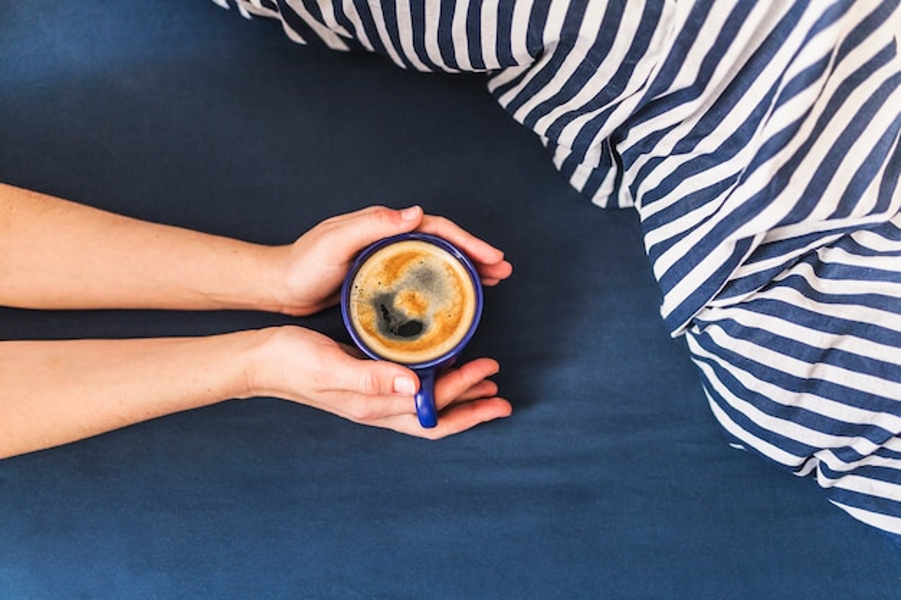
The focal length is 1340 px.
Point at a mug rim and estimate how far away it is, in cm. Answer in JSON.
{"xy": [435, 243], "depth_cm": 83.2}
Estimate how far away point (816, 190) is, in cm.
76.8
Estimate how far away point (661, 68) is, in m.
0.774
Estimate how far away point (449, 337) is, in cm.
81.5
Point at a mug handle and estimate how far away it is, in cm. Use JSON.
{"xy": [426, 399], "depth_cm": 79.5}
